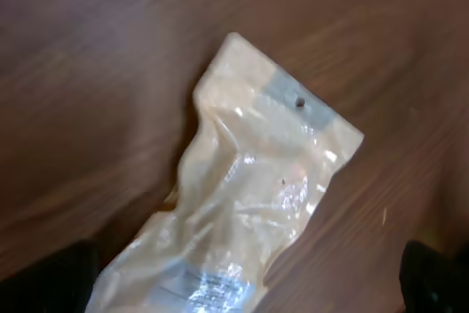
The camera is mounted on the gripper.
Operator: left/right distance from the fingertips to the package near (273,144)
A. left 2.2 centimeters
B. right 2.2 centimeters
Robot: B
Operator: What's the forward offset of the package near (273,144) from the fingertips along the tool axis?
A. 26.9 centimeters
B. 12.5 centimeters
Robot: B
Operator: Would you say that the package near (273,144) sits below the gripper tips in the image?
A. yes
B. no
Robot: B
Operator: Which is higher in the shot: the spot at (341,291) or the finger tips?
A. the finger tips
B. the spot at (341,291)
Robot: A
